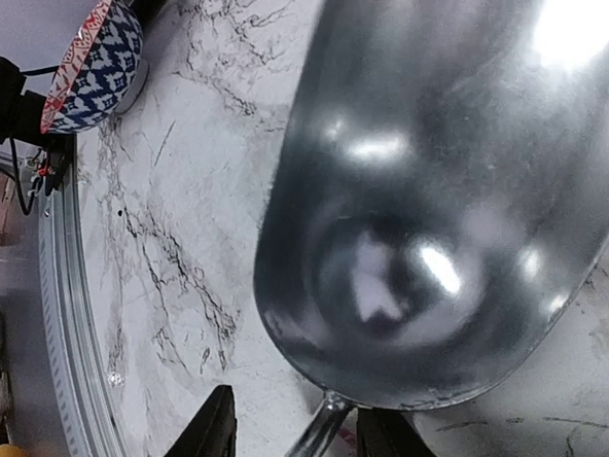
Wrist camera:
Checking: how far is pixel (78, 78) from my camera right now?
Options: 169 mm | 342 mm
169 mm
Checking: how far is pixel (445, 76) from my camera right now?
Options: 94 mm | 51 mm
94 mm
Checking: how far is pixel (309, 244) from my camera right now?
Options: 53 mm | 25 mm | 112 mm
112 mm
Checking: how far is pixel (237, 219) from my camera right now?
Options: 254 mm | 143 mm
143 mm
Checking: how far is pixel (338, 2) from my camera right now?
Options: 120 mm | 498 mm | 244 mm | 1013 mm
120 mm
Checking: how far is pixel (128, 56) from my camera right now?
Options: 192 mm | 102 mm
192 mm
